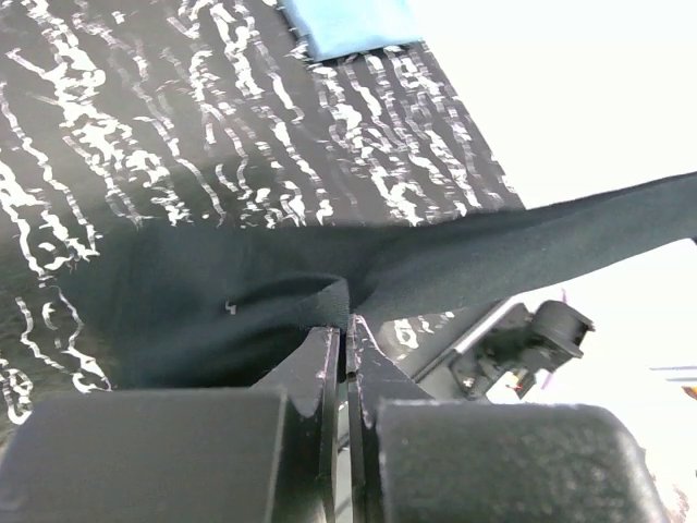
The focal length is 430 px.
[INFO] farther item, the spot at (10, 305) vs the spot at (144, 143): the spot at (144, 143)
[INFO] deeper object, the spot at (162, 51) vs the spot at (347, 19): the spot at (347, 19)
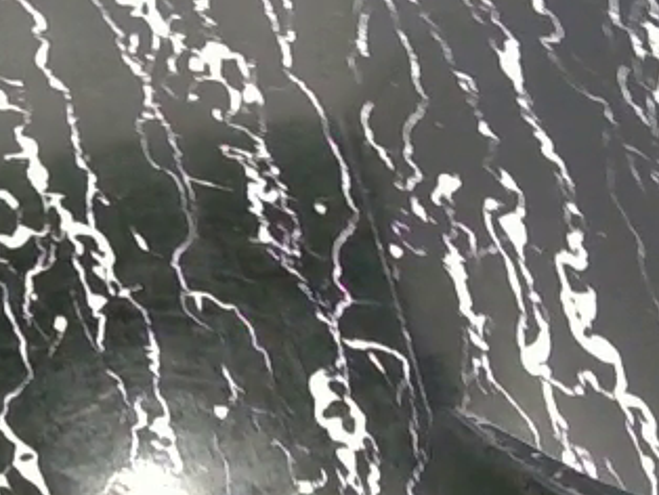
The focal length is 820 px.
[INFO] farther item, the spot at (473, 458) vs the spot at (135, 263): the spot at (135, 263)
[INFO] deeper object, the spot at (443, 282) vs the spot at (632, 183): the spot at (632, 183)
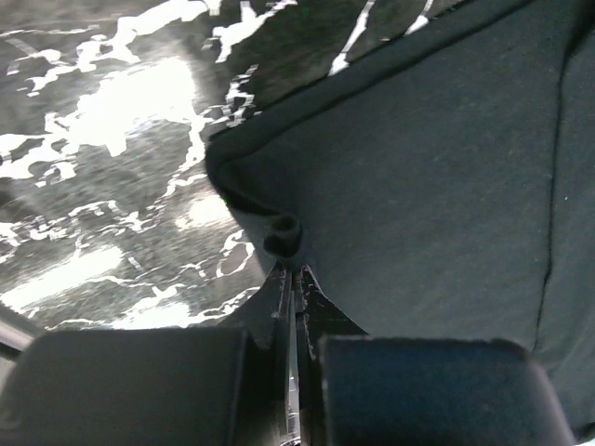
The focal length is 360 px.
[INFO] farther item, the spot at (221, 195) vs the spot at (397, 271): the spot at (397, 271)
[INFO] deeper object, the spot at (41, 242) vs the spot at (485, 268): the spot at (485, 268)
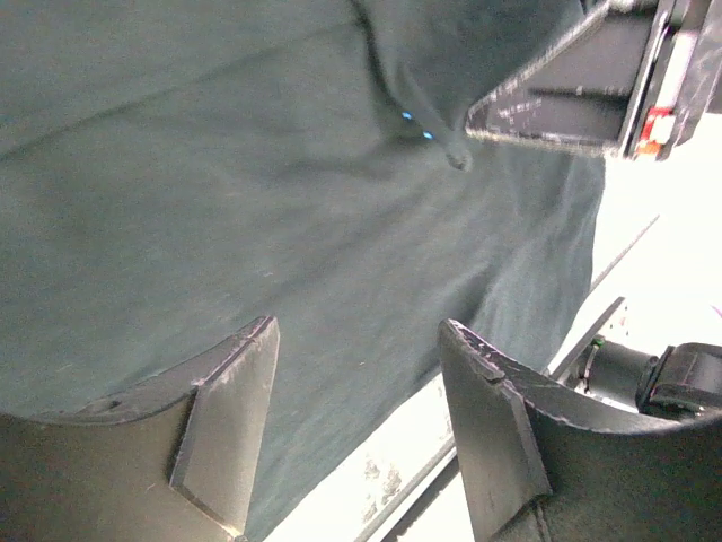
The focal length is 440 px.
[INFO] farther item, the spot at (150, 43) vs the spot at (255, 515): the spot at (255, 515)
[INFO] deeper object, the spot at (513, 474) vs the spot at (367, 177): the spot at (367, 177)
